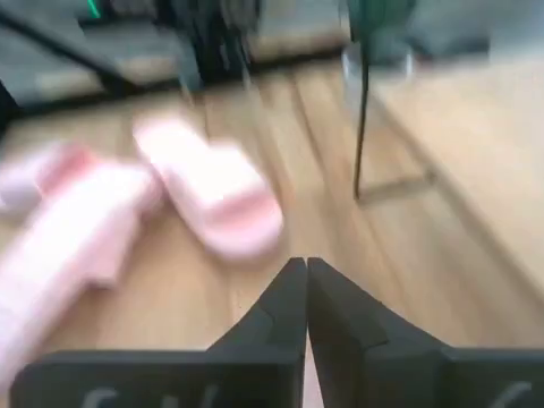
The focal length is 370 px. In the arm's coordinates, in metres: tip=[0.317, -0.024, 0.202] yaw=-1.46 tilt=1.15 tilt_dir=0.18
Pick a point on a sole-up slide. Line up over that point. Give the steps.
Sole-up slide: at (221, 193)
Going straight down, the gripper lands: below the picture
Gap right in the picture ≈ -0.083 m
Gap up in the picture ≈ 0.204 m
Picture right, in the arm's axes = (cos(yaw), sin(yaw)) = (cos(-1.46), sin(-1.46)) = (0.111, -0.994)
Picture up, in the arm's axes = (-sin(yaw), cos(yaw)) = (0.994, 0.111)
Move = gap right · picture right + gap up · picture up = -0.083 · (0.111, -0.994) + 0.204 · (0.994, 0.111) = (0.194, 0.105) m
Target = tip + move = (0.317, -0.024) + (0.194, 0.105) = (0.511, 0.081) m
Length of the move = √(0.194² + 0.105²) = 0.221 m
Already lined up (within 0.02 m)? 0.221 ≥ 0.02, so no
